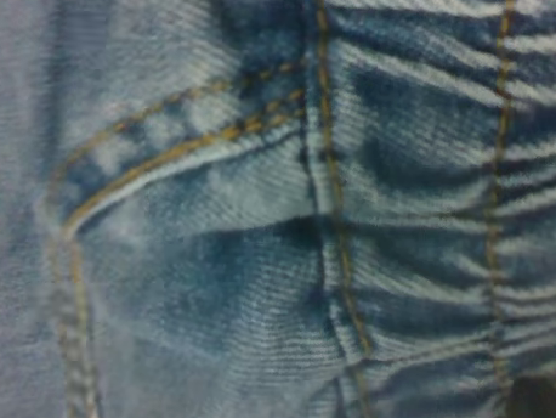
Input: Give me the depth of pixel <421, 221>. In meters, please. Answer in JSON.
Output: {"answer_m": 0.117}
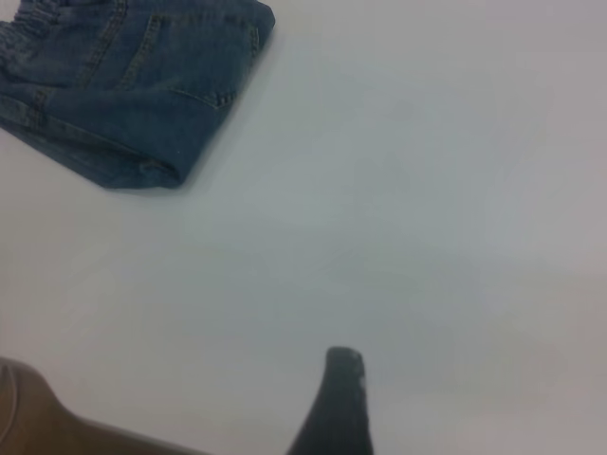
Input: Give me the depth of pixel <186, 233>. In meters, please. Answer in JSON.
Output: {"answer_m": 0.472}
